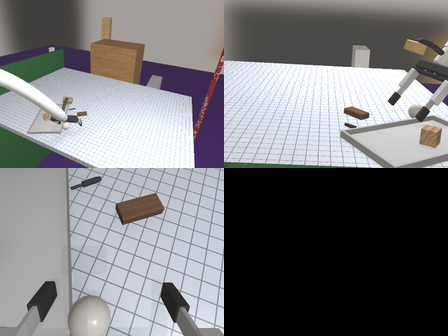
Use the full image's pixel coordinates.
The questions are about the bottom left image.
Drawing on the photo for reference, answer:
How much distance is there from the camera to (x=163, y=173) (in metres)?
0.211

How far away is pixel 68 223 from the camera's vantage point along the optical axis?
16.9 cm

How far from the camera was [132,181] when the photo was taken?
0.204 m

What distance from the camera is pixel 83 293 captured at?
0.151m

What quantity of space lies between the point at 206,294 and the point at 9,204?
0.903 ft

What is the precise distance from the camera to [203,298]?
0.504 ft

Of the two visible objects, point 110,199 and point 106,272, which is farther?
point 110,199

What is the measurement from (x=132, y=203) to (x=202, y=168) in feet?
0.488

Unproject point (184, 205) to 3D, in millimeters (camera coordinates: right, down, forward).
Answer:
(105, -67, 193)

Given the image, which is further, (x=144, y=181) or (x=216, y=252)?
(x=144, y=181)

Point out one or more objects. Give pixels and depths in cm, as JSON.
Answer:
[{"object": "ball", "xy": [89, 316], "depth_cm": 10.8}, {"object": "block", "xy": [139, 209], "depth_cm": 17.2}, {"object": "plug", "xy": [87, 182], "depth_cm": 19.2}]

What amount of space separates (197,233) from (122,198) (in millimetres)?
114

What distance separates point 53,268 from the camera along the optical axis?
155mm

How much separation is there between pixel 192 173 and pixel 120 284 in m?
0.211

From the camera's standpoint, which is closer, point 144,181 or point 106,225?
point 106,225

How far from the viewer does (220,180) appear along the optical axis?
0.691 feet

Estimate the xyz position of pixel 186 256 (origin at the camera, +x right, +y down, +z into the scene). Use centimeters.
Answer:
(9.6, 0.5, 16.9)

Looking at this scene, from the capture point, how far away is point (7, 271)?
0.152m
